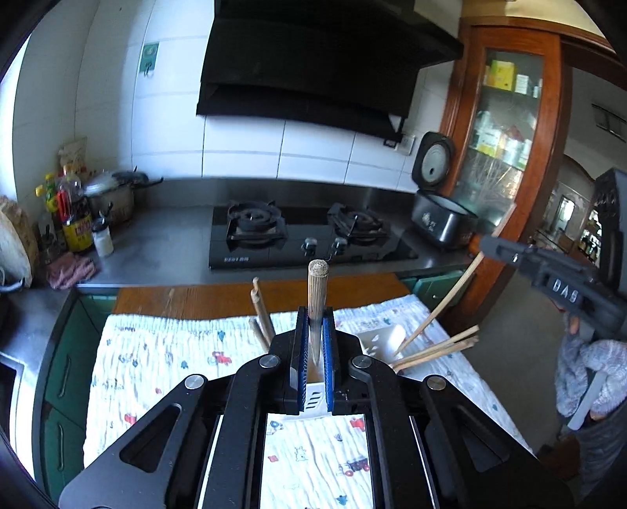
Is the wooden cabinet at pixel x=506, y=149 at a shallower depth than the white cloth at pixel x=157, y=364?
Options: Yes | No
Answer: No
Is the rice cooker at pixel x=439, y=219 at a shallower depth than the holder at pixel x=378, y=339?
Options: No | Yes
Answer: No
Is the pot at pixel x=114, y=196 at a shallower depth than the point at x=478, y=181?
Options: No | Yes
Answer: Yes
Is the point at x=427, y=121 at a shallower depth than the point at x=144, y=101?
Options: Yes | No
Answer: No
Is the point at x=141, y=208 at a shallower depth than the point at x=340, y=289?
Options: No | Yes
Answer: No
Is the point at x=345, y=286 at a shallower depth than the point at x=323, y=199?
Options: No | Yes
Answer: Yes
